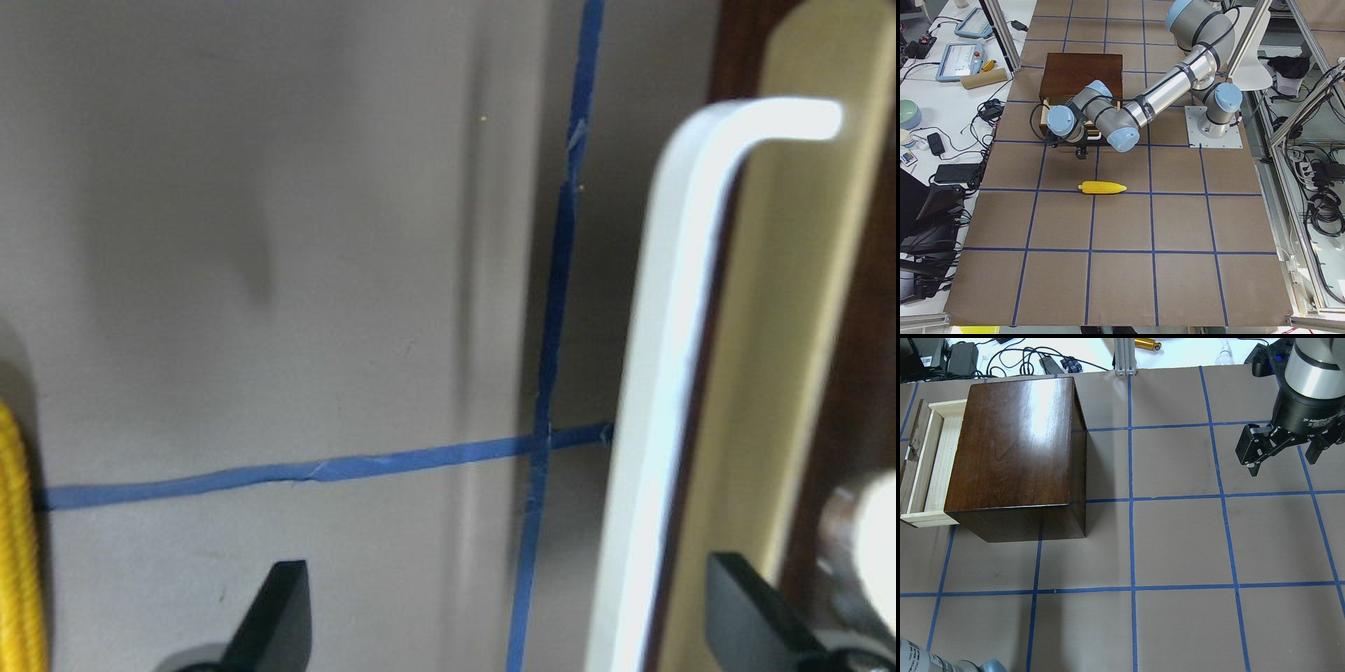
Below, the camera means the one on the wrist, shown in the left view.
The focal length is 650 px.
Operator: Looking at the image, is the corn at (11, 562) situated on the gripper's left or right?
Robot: Left
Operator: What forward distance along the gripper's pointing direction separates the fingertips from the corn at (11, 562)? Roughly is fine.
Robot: 0.04m
